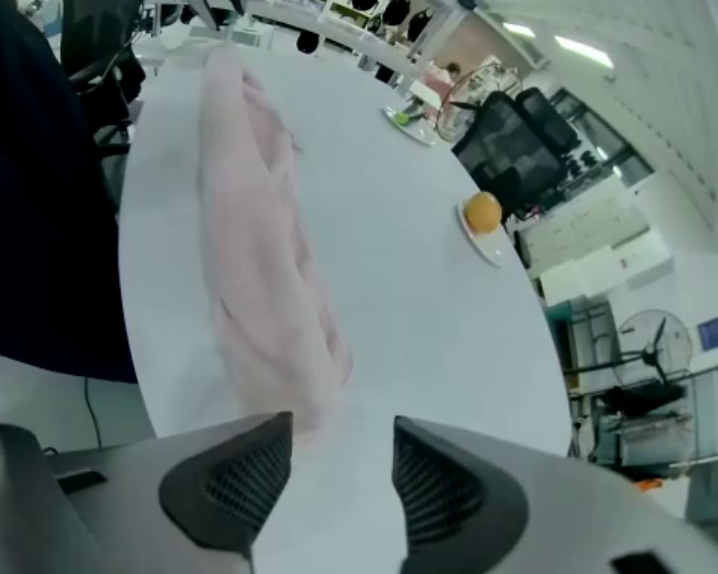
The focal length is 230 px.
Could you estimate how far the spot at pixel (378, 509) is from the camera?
Around 15.3 centimetres.
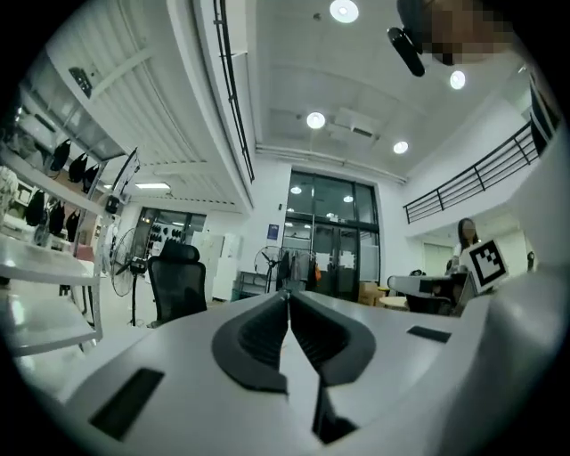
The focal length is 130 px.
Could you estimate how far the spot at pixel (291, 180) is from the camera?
Around 449.6 centimetres.
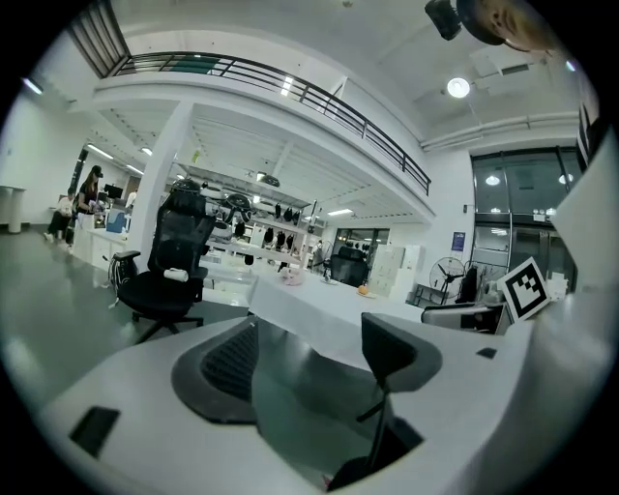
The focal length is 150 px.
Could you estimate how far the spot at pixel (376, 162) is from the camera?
Around 212.7 centimetres.
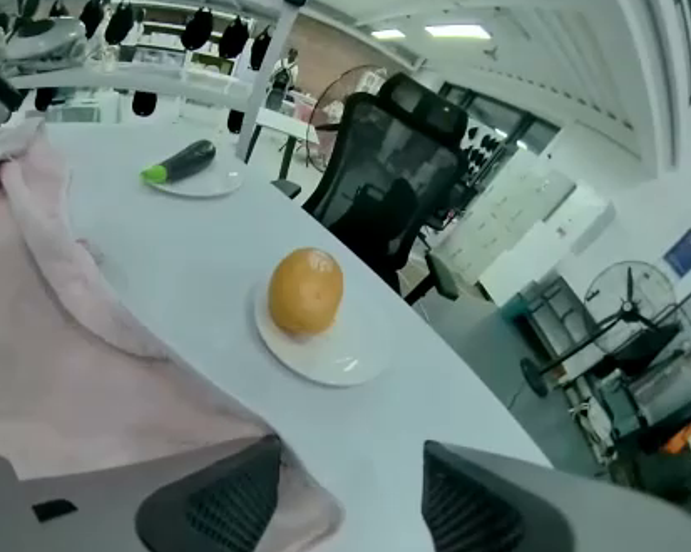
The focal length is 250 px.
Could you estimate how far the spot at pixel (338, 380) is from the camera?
Around 21.3 centimetres.
